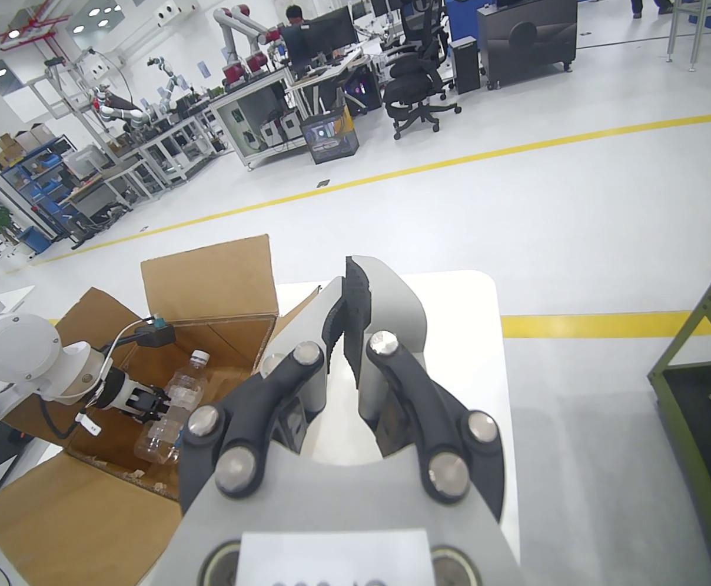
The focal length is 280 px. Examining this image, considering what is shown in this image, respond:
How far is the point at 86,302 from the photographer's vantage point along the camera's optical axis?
1.430ft

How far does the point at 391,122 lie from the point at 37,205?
550.4 cm

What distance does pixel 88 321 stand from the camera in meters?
0.437

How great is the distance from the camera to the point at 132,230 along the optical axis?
3.672 m

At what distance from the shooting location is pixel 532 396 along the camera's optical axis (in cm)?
93.2

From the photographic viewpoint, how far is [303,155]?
11.123 feet

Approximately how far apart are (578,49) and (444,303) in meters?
4.326

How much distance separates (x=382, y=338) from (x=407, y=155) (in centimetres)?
268.9

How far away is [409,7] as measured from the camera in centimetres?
258.7

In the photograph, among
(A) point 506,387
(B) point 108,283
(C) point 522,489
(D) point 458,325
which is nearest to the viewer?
(A) point 506,387

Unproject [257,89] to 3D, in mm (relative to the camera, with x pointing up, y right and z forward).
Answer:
(2259, -1111, 2935)

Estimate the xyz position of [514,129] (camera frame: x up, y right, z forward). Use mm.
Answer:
(1279, 1235, 2121)

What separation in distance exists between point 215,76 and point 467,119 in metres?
4.724

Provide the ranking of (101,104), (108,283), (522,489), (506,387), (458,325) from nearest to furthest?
(506,387)
(458,325)
(522,489)
(108,283)
(101,104)

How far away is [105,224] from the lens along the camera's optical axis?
4.234 m

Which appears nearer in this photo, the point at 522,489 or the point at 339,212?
the point at 522,489

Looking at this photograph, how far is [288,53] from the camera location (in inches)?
99.58

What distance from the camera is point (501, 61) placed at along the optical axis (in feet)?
8.459

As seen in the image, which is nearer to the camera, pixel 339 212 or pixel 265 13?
pixel 339 212

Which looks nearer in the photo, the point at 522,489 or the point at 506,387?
the point at 506,387

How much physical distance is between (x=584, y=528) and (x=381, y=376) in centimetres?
100.9

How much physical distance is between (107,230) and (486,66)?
18.375ft

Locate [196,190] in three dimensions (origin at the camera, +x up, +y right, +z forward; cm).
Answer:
(145.7, -232.5, 388.5)
